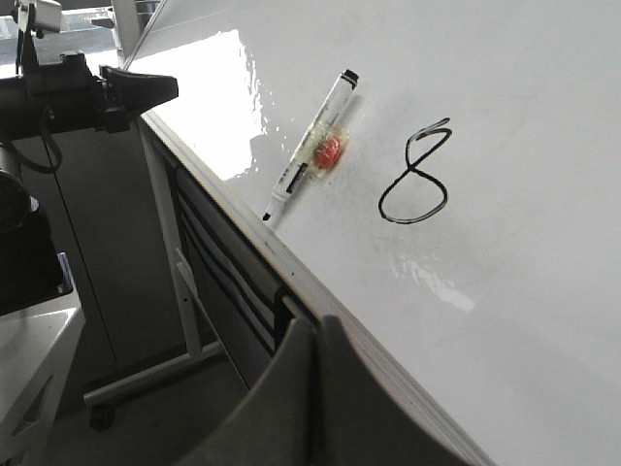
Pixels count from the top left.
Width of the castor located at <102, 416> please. About 0.07 metres.
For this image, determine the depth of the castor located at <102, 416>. About 1.32 metres.
